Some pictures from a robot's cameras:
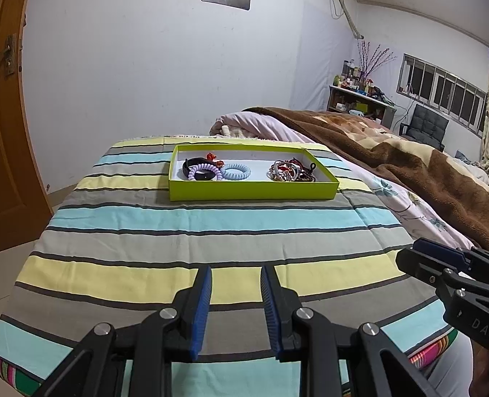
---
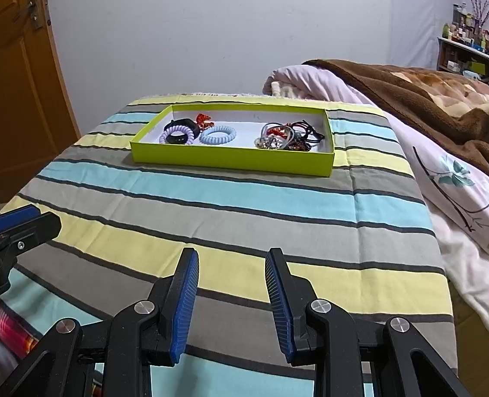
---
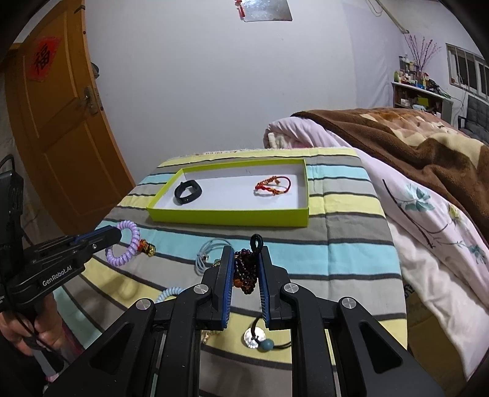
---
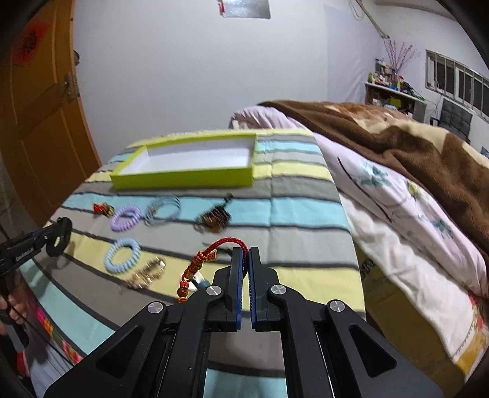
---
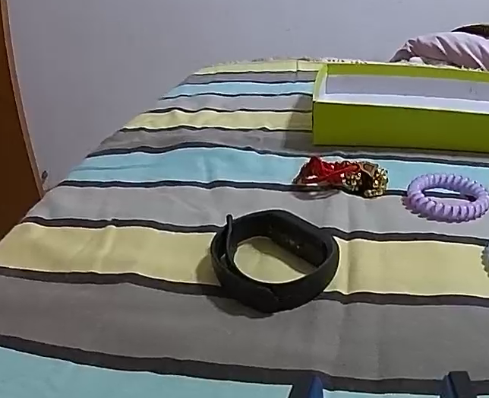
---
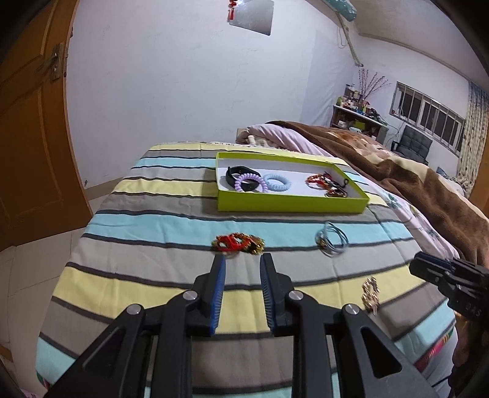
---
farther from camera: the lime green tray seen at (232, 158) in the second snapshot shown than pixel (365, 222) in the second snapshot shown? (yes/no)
Yes
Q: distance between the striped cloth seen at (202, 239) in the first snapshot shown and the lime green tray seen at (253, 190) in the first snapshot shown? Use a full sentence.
A string stretched from the striped cloth seen at (202, 239) in the first snapshot shown to the lime green tray seen at (253, 190) in the first snapshot shown would measure 4.4 inches.
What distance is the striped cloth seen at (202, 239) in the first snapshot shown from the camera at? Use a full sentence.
The distance between the camera and the striped cloth seen at (202, 239) in the first snapshot shown comes out to 10.2 inches.
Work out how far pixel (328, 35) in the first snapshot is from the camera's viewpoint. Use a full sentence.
Measured from the camera, pixel (328, 35) in the first snapshot is 69.7 inches away.
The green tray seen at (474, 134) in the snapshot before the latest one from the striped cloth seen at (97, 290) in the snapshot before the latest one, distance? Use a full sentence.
The distance of the green tray seen at (474, 134) in the snapshot before the latest one from the striped cloth seen at (97, 290) in the snapshot before the latest one is about 11.1 inches.
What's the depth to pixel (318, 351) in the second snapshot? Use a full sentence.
The distance between the lens and pixel (318, 351) in the second snapshot is 2.7 inches.
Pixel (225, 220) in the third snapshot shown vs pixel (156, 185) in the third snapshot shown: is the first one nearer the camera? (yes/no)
Yes
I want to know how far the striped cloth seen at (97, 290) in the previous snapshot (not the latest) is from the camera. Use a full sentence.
The distance between the lens and the striped cloth seen at (97, 290) in the previous snapshot (not the latest) is 9.0 inches.
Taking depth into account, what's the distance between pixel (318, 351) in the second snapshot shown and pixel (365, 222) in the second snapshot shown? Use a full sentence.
The estimated distance from pixel (365, 222) in the second snapshot shown to pixel (318, 351) in the second snapshot shown is 8.6 inches.
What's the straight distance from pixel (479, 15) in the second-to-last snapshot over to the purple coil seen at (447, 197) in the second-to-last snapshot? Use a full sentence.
Taking depth into account, pixel (479, 15) in the second-to-last snapshot and the purple coil seen at (447, 197) in the second-to-last snapshot are 64.8 inches apart.
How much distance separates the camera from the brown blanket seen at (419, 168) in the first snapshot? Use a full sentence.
From the lens, the brown blanket seen at (419, 168) in the first snapshot is about 23.7 inches away.
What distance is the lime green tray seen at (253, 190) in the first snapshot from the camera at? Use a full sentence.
Measured from the camera, the lime green tray seen at (253, 190) in the first snapshot is 13.0 inches away.
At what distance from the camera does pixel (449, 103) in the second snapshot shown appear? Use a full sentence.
The range from the camera to pixel (449, 103) in the second snapshot shown is 23.9 inches.
